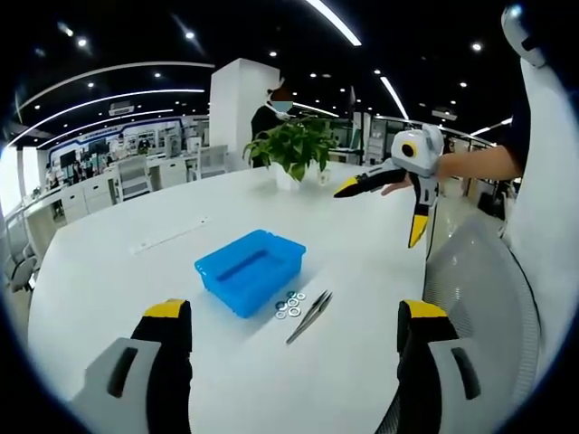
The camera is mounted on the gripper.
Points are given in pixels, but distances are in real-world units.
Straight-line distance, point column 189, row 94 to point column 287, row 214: 5.60 meters.
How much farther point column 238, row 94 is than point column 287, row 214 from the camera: 2.10 meters.
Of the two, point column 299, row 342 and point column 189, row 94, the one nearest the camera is point column 299, row 342.
